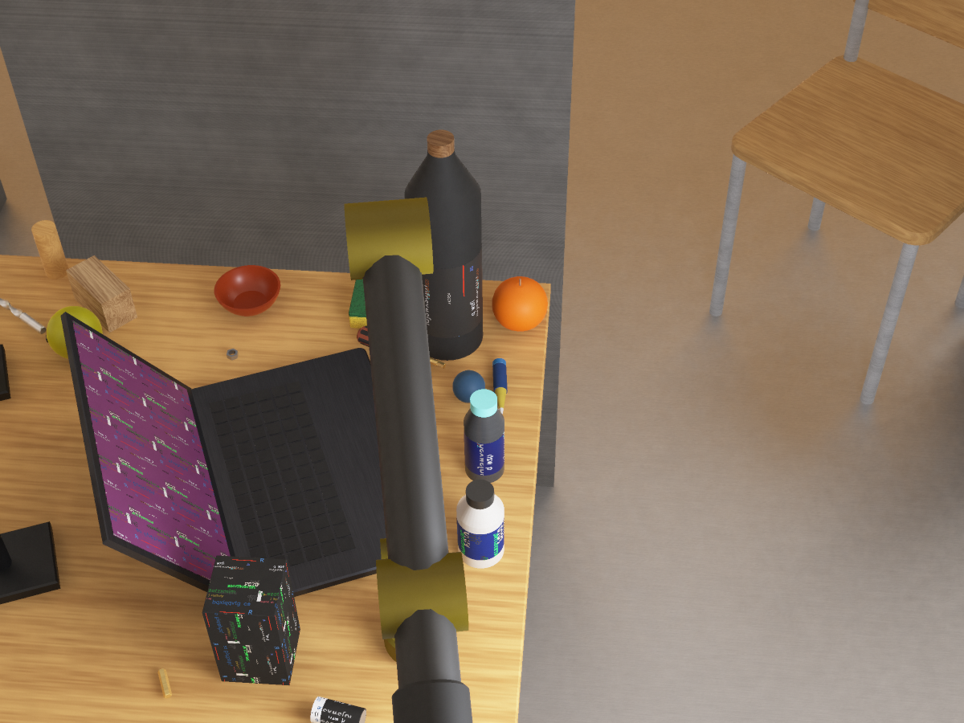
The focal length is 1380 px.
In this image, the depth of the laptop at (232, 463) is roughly 1.59 m.
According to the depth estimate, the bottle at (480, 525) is 1.45 m from the camera.
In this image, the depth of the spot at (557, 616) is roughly 2.47 m.
